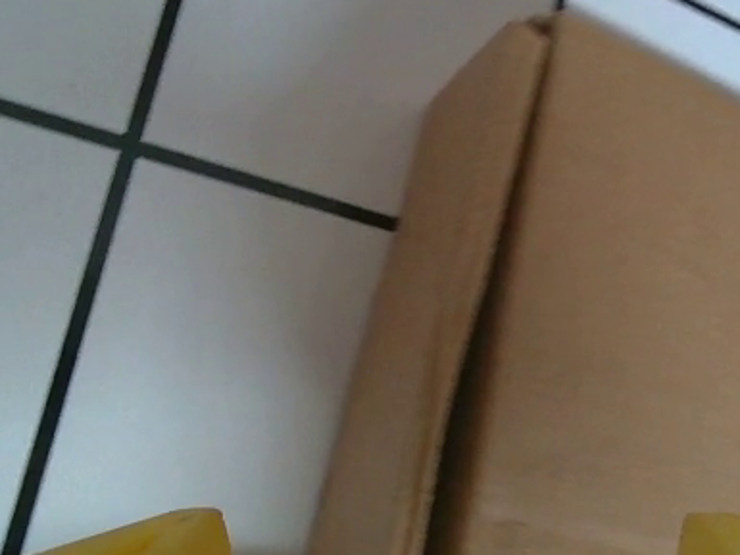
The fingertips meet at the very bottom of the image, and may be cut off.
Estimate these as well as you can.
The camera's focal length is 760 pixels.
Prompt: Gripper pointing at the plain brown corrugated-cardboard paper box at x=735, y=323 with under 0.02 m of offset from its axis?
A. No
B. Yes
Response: A.

